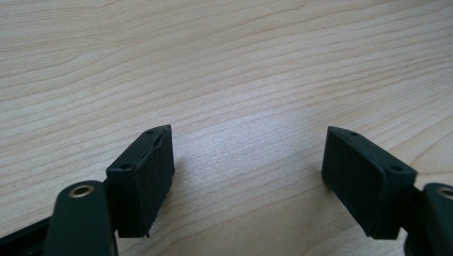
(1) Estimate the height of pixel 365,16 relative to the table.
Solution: about 0.0 cm
